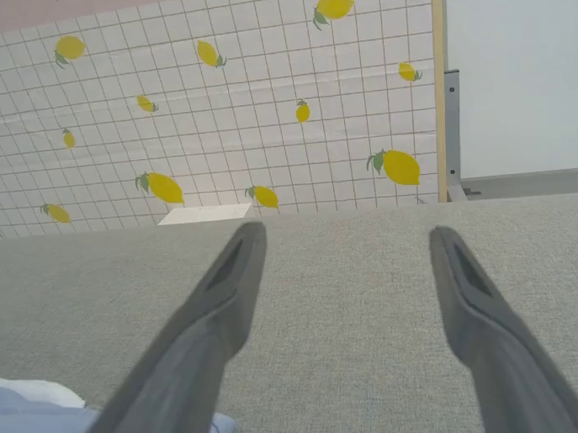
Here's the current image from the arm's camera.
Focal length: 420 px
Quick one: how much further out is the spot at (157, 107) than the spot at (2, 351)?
Around 57.3 centimetres
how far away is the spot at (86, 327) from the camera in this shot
Around 33.7 centimetres
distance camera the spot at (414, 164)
Around 83.6 centimetres
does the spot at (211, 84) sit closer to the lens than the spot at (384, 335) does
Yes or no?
No
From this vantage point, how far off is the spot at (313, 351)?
Around 26.8 centimetres
